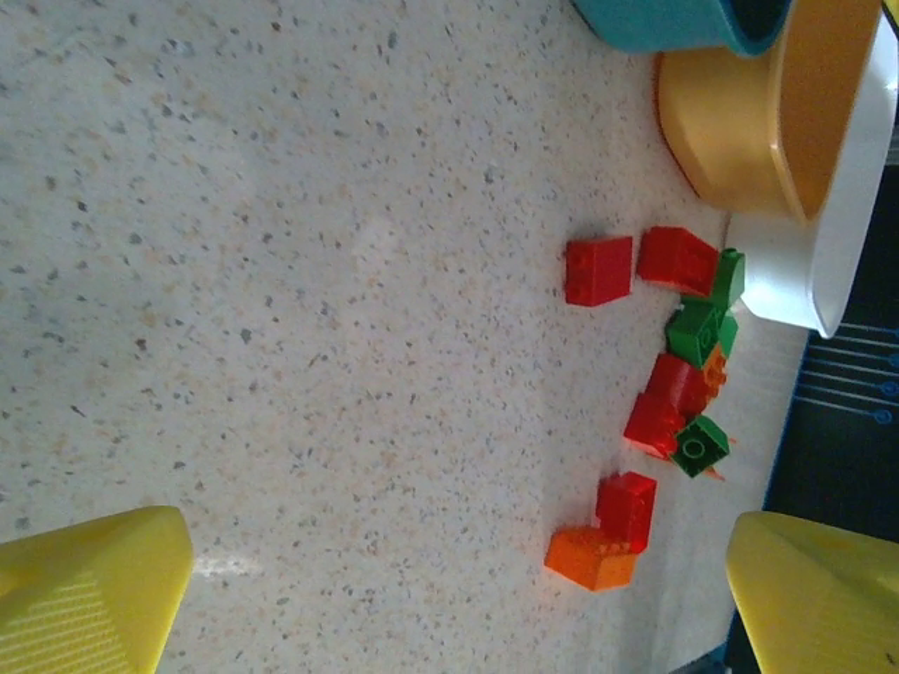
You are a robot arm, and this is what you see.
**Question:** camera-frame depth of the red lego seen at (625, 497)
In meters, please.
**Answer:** Roughly 0.324 m from the viewpoint.

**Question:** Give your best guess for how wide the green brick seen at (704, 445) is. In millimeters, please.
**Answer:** About 38 mm across.

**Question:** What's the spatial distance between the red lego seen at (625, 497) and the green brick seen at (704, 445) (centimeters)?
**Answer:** About 8.1 cm.

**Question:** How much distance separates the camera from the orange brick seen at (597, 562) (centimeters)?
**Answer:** Approximately 28.7 cm.

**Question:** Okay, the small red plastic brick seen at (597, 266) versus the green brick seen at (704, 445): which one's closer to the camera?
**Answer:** Going with the small red plastic brick.

